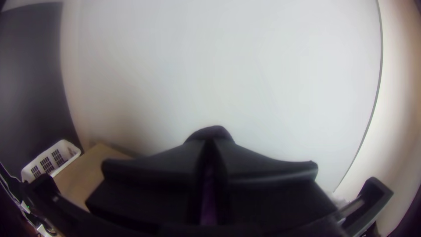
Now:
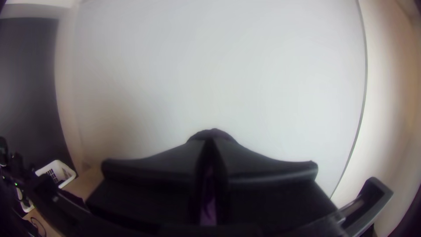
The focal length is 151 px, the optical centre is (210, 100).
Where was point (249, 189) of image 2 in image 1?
on the gripper
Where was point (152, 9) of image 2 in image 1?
out of view
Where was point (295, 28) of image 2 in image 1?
out of view
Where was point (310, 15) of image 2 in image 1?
out of view
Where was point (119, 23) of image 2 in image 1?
out of view
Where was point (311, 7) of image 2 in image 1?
out of view
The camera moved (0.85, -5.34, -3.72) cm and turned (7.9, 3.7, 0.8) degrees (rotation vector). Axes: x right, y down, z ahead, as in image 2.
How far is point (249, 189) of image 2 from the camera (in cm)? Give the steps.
Match in image 1: it moves with the camera, so can't triangulate
Depth ≈ 3.8 cm
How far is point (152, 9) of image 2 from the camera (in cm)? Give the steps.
Match in image 1: out of view, so can't triangulate
Depth ≈ 56.2 cm
